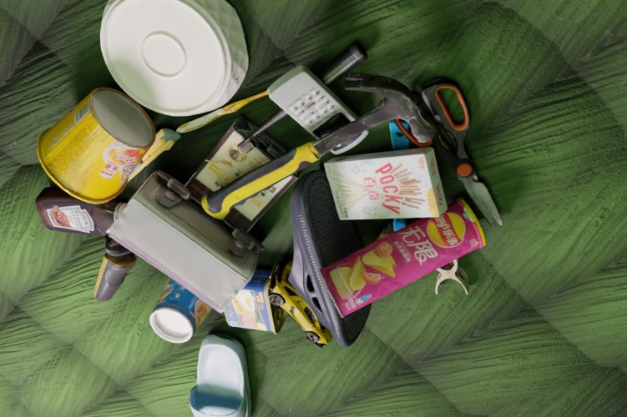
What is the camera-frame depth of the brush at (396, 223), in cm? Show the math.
Opposite edges: (396, 121), (385, 236)
True size across the view ≈ 15.6 cm
Size in pixels = √((396 − 385)² + (236 − 121)²) = 116 px
Focal length ≈ 770 px
Depth = focal length × true size ÷ size in pixels = 770 × 15.6 ÷ 116 = 103.6 cm
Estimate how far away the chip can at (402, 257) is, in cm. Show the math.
Opposite edges: (331, 295), (479, 220)
True size across the view ≈ 21.6 cm
Size in pixels = √((479 − 331)² + (295 − 220)²) = 166 px
Depth = focal length × true size ÷ size in pixels = 770 × 21.6 ÷ 166 = 100.2 cm
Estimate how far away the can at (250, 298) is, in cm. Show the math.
Opposite edges: (258, 268), (258, 331)
True size across the view ≈ 9.7 cm
Size in pixels = 331 − 268 = 63 px
Depth = focal length × true size ÷ size in pixels = 770 × 9.7 ÷ 63 = 118.6 cm
